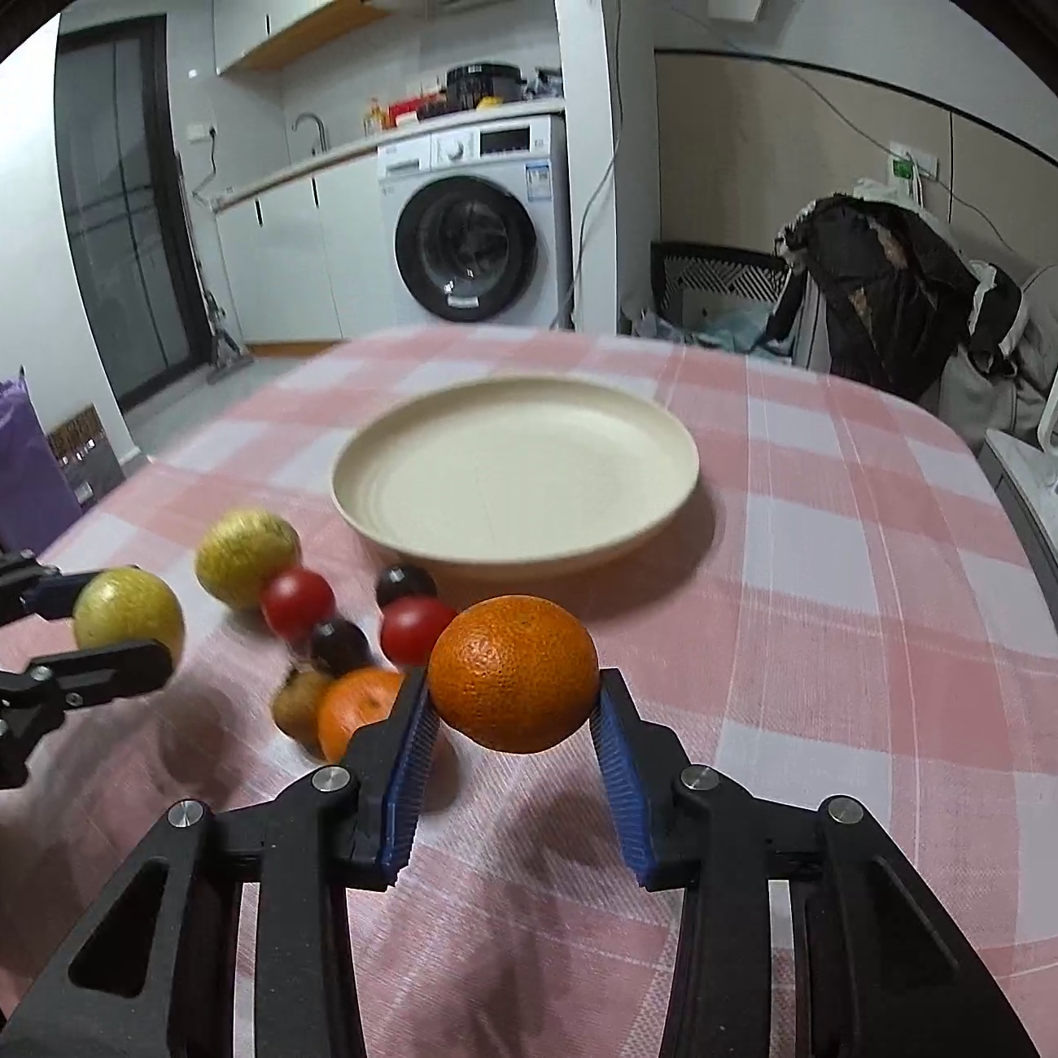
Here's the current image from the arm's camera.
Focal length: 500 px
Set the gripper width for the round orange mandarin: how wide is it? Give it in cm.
3.4
